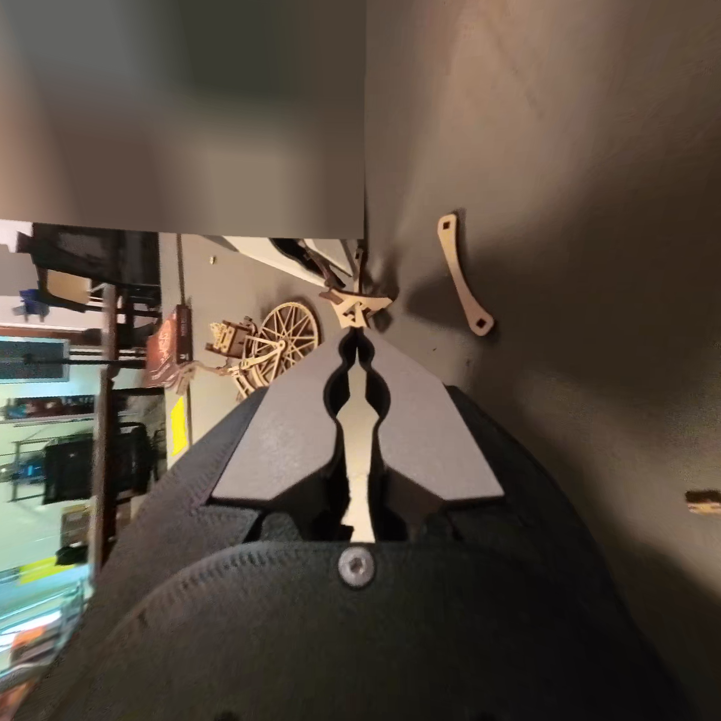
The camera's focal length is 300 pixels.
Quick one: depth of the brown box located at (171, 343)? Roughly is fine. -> About 46 cm
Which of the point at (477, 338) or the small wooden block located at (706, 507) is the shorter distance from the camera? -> The small wooden block located at (706, 507)
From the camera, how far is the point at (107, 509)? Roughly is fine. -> About 188 cm
